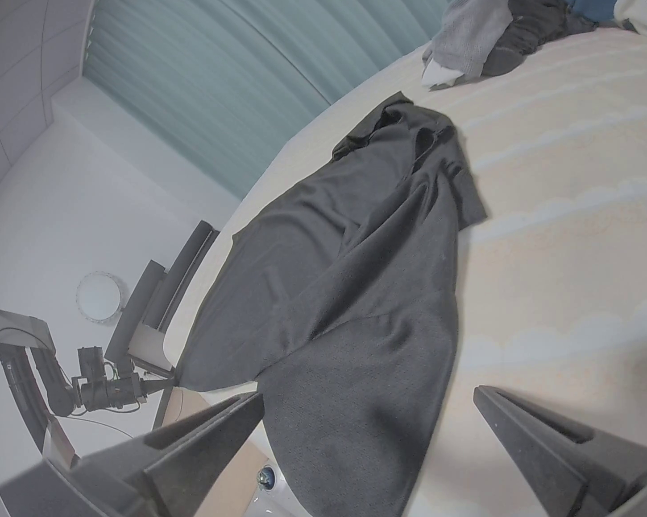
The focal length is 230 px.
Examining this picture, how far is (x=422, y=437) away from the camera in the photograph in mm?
78

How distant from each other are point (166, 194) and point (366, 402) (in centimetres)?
280.4

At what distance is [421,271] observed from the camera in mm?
131

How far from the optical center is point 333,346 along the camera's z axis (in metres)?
0.146

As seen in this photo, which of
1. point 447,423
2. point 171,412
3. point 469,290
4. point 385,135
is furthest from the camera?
point 171,412

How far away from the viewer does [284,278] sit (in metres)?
0.276

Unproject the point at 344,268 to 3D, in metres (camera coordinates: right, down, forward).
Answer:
(0.015, 0.007, 0.164)

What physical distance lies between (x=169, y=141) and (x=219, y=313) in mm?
2630

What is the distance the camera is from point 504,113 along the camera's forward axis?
165 mm

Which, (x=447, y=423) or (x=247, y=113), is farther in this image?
(x=247, y=113)

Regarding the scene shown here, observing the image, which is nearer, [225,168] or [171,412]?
[171,412]

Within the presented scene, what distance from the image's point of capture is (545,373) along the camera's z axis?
5.9 centimetres

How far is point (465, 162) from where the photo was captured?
16.3 cm

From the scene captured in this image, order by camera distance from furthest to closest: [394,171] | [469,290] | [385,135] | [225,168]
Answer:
1. [225,168]
2. [385,135]
3. [394,171]
4. [469,290]

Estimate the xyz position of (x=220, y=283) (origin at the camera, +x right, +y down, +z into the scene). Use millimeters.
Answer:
(-236, 54, 515)

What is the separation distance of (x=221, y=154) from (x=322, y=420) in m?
2.634

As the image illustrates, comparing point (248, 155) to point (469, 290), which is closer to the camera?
point (469, 290)

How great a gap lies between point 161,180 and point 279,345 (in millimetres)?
2730

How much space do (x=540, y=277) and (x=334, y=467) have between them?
0.489 ft

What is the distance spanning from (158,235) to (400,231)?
8.861 feet

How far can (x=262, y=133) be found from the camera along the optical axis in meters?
1.915

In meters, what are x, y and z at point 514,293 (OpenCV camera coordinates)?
(0.092, 0.016, 0.089)

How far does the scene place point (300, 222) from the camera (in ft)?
1.121
